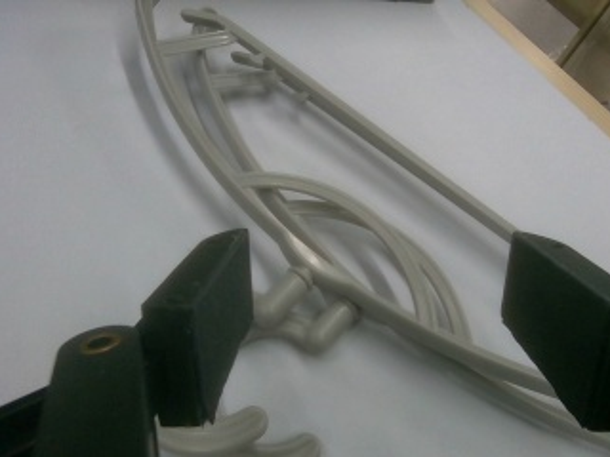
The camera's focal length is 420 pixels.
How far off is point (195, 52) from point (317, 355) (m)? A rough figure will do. 0.22
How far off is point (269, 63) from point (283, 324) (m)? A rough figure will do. 0.19
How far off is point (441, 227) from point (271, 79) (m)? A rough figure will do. 0.15
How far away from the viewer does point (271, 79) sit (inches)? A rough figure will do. 11
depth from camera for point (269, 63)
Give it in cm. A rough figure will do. 29
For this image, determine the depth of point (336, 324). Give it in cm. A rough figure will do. 19
